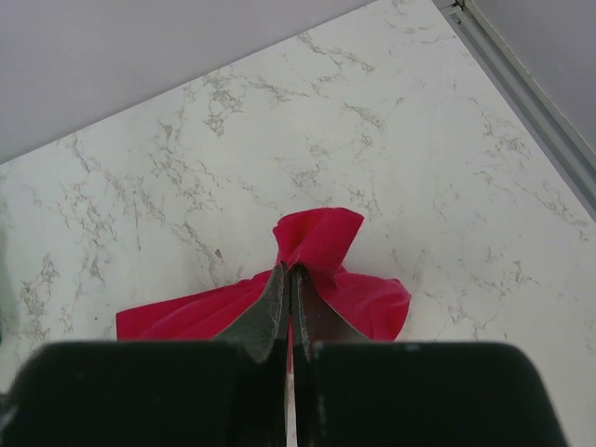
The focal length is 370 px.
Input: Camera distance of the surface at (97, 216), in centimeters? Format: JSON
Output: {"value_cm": 53.9}
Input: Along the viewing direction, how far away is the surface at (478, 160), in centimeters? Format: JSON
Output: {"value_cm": 42.5}
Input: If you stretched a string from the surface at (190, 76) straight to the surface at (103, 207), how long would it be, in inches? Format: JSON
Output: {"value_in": 9.9}
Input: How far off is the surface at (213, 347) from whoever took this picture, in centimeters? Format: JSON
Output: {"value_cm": 3.4}
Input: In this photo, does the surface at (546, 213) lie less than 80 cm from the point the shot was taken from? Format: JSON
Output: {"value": true}
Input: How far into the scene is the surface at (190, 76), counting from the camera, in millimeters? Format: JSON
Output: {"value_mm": 596}
